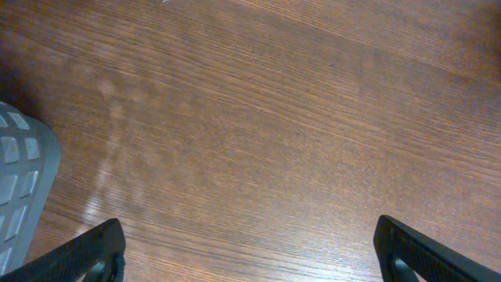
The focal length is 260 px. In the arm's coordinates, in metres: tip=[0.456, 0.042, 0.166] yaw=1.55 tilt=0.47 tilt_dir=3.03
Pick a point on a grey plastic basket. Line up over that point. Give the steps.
Grey plastic basket: pixel (30, 152)
Going straight down, the gripper lands at: (242, 176)
Error right in the image ≈ -0.172 m
Error up in the image ≈ 0.023 m
Image right, in the arm's axes = (cos(yaw), sin(yaw)) = (cos(1.55), sin(1.55)) = (0.021, 1.000)
Image up, in the arm's axes = (-sin(yaw), cos(yaw)) = (-1.000, 0.021)
Move = error right × image right + error up × image up = -0.172 × (0.021, 1.000) + 0.023 × (-1.000, 0.021) = (-0.027, -0.172) m
New position = tip + move = (0.456, 0.042) + (-0.027, -0.172) = (0.429, -0.130) m
Distance to move = √((-0.027)² + (-0.172)²) = 0.174 m
Lined up before moving (within 0.02 m)? 0.174 ≥ 0.02, so no
